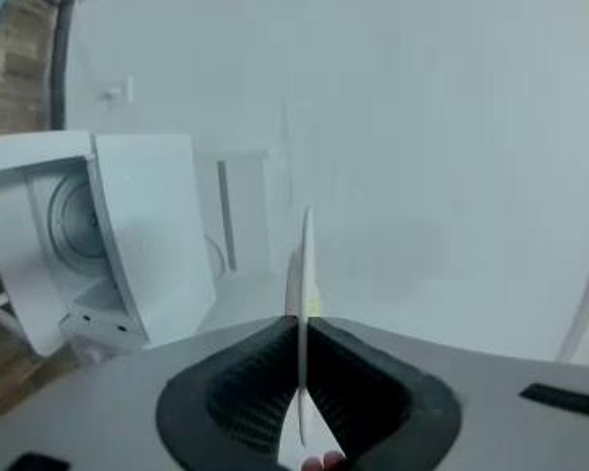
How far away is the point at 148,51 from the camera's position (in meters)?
0.52

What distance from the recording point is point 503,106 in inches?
19.23

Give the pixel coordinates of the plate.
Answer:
(305, 280)

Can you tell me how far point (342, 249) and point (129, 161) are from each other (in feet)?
1.75

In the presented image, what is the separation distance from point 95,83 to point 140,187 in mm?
575

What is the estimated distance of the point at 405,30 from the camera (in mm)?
455

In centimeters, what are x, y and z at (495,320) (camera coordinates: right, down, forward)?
(69.7, 32.3, 71.6)

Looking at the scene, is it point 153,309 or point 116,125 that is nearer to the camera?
point 153,309

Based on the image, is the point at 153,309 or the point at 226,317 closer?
the point at 153,309

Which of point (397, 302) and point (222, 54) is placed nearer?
point (222, 54)

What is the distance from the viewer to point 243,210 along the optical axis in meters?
0.62

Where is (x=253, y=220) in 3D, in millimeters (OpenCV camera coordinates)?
(-107, -39, 628)

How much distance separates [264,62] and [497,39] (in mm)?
655

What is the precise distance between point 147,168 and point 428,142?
0.64 m

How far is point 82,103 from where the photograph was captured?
580 millimetres

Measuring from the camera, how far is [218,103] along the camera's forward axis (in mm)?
558

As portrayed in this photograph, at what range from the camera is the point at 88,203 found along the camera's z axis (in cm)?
44.0

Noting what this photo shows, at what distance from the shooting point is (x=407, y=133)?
547mm
